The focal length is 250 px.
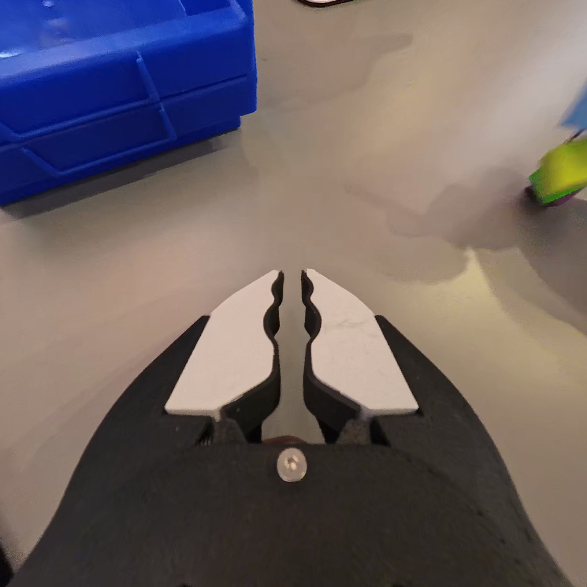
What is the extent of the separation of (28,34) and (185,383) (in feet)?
0.956

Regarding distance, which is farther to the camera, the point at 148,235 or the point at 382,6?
the point at 382,6

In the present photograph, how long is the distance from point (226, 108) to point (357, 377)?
0.626ft

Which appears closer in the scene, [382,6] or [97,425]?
[97,425]

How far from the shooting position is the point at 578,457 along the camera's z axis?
0.163 meters

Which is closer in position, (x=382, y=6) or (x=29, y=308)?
(x=29, y=308)

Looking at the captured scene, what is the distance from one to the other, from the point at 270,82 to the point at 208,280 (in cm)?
19.5

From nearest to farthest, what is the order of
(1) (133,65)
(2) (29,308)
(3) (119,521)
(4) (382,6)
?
(3) (119,521), (1) (133,65), (2) (29,308), (4) (382,6)

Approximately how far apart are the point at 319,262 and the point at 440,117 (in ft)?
0.627

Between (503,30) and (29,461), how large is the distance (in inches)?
21.97

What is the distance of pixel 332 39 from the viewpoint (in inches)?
9.71

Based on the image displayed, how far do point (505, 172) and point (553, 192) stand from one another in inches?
2.63

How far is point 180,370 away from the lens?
0.073 metres

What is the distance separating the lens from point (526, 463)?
159mm

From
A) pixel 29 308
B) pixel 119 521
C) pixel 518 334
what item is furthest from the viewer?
pixel 518 334

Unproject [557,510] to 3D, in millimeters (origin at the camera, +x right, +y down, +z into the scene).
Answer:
(164, 135, 153)

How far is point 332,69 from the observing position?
0.236 meters

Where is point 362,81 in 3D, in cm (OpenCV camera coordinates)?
(6.6, -20.2, 23.5)

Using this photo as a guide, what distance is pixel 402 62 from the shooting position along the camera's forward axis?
0.809ft

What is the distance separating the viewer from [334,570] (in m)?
0.037

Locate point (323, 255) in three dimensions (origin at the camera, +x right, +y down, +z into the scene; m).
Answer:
(0.022, -0.029, 0.186)

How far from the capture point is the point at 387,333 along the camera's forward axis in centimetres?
8.6

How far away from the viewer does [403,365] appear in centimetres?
7.4
